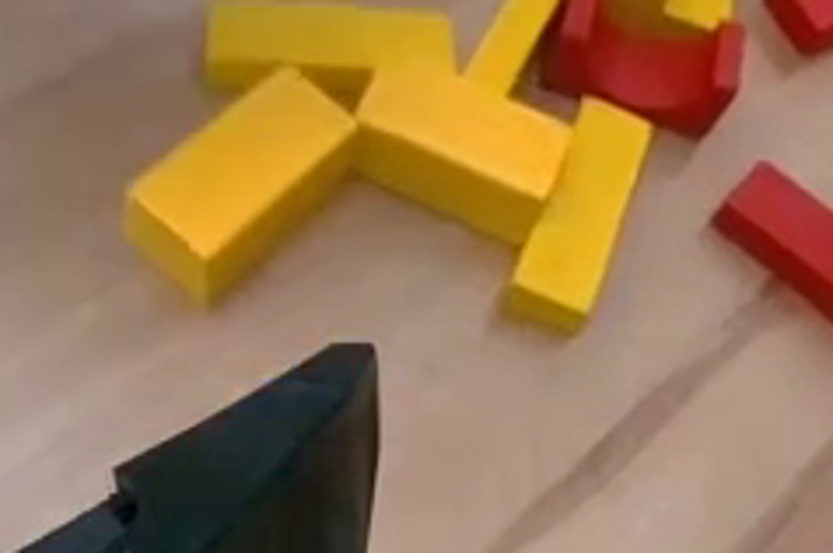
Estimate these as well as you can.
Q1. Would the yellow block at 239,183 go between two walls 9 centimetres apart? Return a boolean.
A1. true

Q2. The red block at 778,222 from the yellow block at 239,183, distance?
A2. About 16.8 centimetres, straight-line.

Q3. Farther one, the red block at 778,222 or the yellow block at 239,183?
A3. The red block, it's more distant.

